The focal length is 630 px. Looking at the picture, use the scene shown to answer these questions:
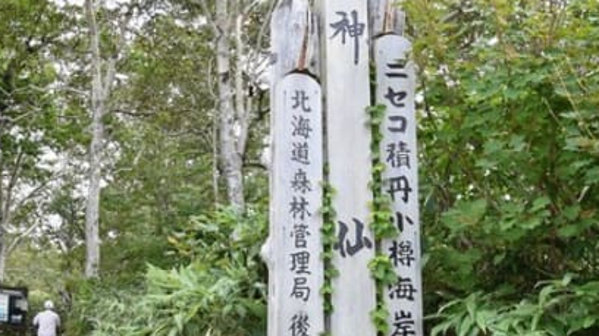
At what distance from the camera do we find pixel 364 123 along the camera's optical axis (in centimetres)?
280

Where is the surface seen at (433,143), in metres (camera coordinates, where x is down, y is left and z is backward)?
(-0.11, -0.59, -2.88)

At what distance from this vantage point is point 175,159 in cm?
2088

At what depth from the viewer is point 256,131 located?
18589 mm

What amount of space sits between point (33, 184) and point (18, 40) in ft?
30.9

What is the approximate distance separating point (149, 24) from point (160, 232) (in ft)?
19.0

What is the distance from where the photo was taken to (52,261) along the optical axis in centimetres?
3279

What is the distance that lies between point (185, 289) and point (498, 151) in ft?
5.09

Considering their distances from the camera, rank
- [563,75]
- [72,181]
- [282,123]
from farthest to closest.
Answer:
[72,181], [282,123], [563,75]

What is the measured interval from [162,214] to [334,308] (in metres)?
16.6

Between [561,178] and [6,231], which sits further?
[6,231]

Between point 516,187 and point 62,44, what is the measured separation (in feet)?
52.1

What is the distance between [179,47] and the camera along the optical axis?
15.0 meters

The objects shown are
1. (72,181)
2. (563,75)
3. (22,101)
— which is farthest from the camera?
(72,181)

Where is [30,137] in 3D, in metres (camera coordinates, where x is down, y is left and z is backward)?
(-0.92, 8.00, -18.36)

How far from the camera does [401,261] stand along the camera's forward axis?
8.78 ft

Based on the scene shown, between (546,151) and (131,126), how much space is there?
19.6 meters

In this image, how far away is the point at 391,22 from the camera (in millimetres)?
2941

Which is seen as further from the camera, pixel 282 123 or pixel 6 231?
pixel 6 231

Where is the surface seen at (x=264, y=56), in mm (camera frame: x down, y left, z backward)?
(-2499, 791, -14397)

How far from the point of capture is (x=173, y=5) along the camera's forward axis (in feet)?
44.5

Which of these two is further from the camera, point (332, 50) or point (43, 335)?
point (43, 335)

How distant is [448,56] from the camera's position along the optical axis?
2626 millimetres
